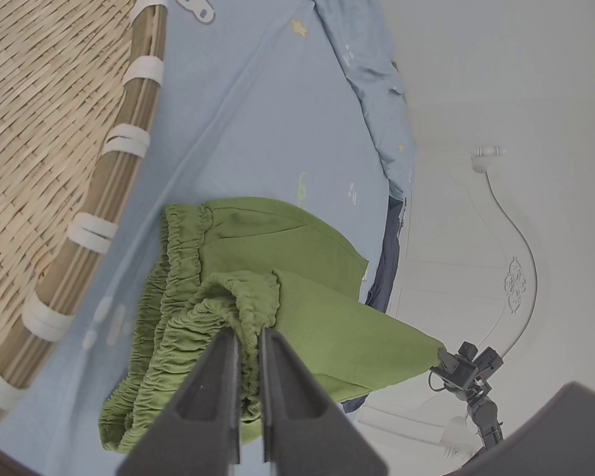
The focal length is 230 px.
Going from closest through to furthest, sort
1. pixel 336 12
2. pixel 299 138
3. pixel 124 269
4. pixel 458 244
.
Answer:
pixel 124 269, pixel 299 138, pixel 336 12, pixel 458 244

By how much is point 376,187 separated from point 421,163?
83.6 centimetres

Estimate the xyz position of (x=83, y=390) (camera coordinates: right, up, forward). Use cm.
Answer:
(-12.1, -10.0, 9.1)

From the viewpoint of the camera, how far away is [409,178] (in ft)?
2.803

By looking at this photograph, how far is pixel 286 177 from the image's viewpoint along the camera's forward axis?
25.4 centimetres

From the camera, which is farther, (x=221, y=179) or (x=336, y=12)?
(x=336, y=12)

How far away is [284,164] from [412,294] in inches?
39.49

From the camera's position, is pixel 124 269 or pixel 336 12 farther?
pixel 336 12

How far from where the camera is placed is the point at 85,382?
93mm

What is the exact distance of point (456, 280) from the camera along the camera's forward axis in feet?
3.141

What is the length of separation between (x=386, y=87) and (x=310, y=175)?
433 mm

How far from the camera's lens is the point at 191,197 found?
0.493 feet

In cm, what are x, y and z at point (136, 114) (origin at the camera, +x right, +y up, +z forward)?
(-4.7, 3.6, 5.3)

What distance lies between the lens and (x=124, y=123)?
5.1 cm

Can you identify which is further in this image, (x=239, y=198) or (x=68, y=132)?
(x=239, y=198)

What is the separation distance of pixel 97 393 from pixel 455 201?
1.375 m

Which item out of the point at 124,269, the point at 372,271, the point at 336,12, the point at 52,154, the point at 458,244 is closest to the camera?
the point at 52,154

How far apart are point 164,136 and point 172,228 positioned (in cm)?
6.1

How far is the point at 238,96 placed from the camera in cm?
17.7

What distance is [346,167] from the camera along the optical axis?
1.382ft

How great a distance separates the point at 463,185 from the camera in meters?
1.094

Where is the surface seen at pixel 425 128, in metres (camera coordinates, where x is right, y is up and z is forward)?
(0.854, 0.670, 1.357)

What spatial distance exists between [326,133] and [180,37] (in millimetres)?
256
